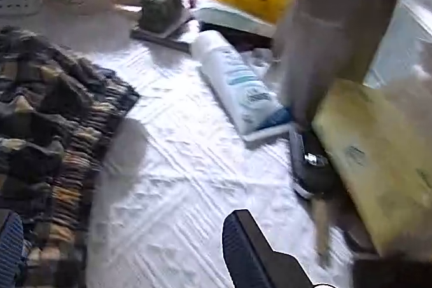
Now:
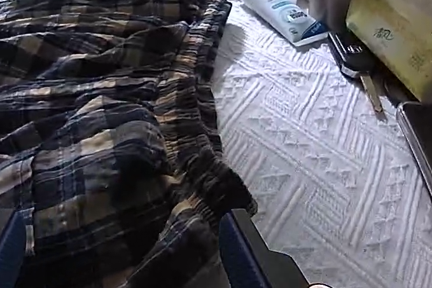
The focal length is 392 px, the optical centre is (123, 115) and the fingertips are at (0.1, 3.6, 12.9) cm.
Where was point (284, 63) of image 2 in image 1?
[223, 165]
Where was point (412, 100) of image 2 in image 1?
[369, 250]
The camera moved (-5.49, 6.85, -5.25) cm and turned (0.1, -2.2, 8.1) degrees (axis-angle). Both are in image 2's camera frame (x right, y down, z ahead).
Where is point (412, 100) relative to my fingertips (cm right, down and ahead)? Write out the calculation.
Same point in image 1: (369, 250)
Lens distortion: too large to triangulate
Depth by eye: about 25.0 cm
Right of the camera: about 23.1 cm
Down from the camera: about -1.2 cm
From the fingertips = (right, down, depth) - fingertips = (23.1, -1.2, 25.0) - (0.1, 3.6, 12.9) = (23.0, -4.8, 12.1) cm
If I closed now, would that point be between the fingertips? no
